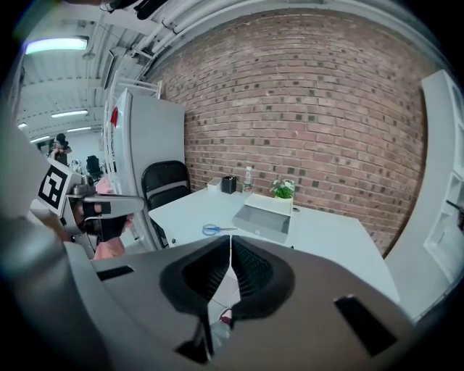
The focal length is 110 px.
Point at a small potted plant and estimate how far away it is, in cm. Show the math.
Location: (283, 188)
Edges: (271, 187), (294, 191)
Size in pixels = sqrt((294 - 271)^2 + (191 - 187)^2) = 23 px
Real size ≈ 13.5 cm
Depth = focal length * real size / size in pixels = 110 * 13.5 / 23 = 64.6 cm
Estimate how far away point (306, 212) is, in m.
0.60
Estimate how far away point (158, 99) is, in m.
0.63
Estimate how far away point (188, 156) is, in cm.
109.4
